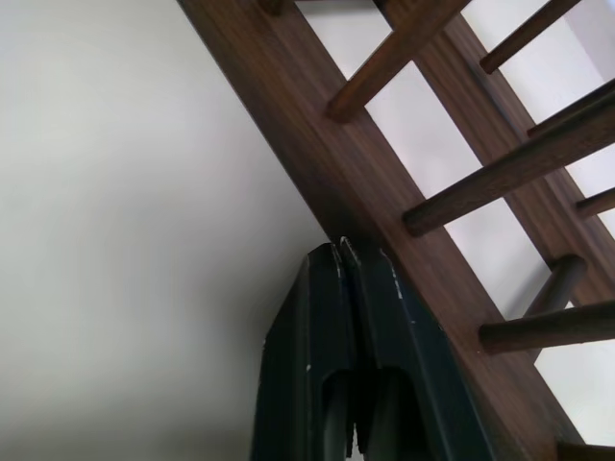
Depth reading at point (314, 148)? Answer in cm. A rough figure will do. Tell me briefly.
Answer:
Estimated at 10 cm.
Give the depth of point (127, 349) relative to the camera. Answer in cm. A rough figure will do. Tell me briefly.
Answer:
Point (127, 349) sits about 8 cm away.
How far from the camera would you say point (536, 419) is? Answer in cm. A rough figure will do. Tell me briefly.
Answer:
Roughly 10 cm from the viewpoint.
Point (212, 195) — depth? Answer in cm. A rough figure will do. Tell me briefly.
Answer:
Estimated at 10 cm.
